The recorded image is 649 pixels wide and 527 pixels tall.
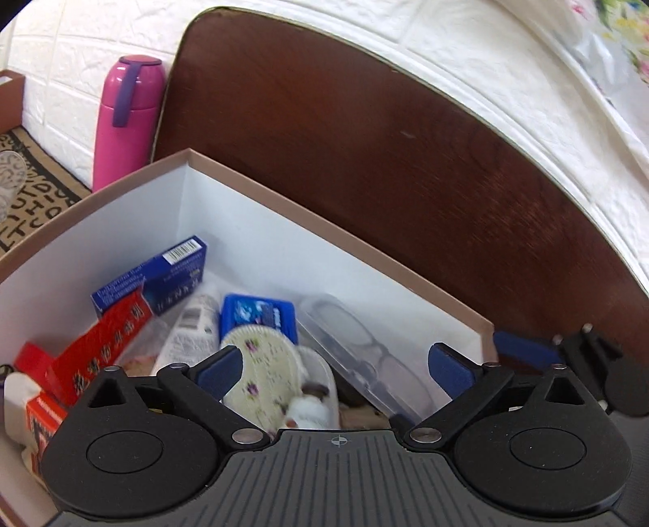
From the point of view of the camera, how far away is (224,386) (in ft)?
0.377

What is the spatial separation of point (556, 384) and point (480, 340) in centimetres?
16.5

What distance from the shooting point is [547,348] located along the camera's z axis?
0.180 m

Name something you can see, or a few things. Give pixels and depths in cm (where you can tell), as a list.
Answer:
- pink bottle [125, 117]: 18.3 cm
- clear glasses case [356, 356]
- blue toothpaste box [157, 280]: 20.6 cm
- dark brown wooden board [385, 162]: 20.5 cm
- blue packet [259, 314]: 22.6 cm
- red box [101, 345]: 14.2 cm

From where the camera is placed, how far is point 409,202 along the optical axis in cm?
21.6

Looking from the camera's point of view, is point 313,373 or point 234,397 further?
point 313,373

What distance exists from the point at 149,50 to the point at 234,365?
312 millimetres

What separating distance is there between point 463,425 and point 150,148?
32.2cm

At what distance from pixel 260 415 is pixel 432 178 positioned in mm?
195

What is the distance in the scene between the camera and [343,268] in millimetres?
246

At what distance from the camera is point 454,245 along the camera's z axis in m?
0.223

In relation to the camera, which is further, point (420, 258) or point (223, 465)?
point (420, 258)

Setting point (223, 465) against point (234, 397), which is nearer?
point (223, 465)

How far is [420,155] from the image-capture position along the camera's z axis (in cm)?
19.6

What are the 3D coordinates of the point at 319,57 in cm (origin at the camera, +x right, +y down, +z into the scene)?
(-1.2, -15.5, 17.5)

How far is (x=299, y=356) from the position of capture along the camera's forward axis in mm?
208

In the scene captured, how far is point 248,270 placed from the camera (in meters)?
0.270

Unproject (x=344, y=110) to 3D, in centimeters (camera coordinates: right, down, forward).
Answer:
(0.6, -11.7, 19.2)
